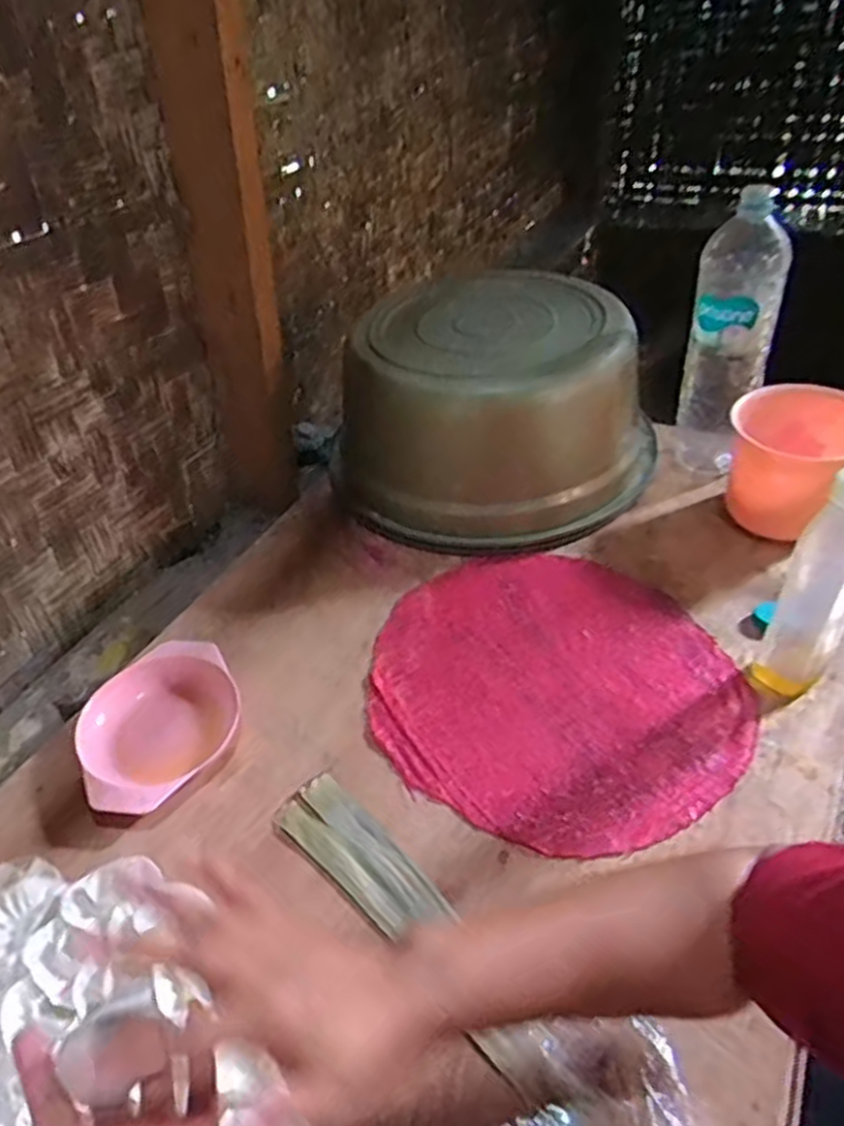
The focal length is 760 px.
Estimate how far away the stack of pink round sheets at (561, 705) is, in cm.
72.4
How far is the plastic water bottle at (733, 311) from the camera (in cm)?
84.9
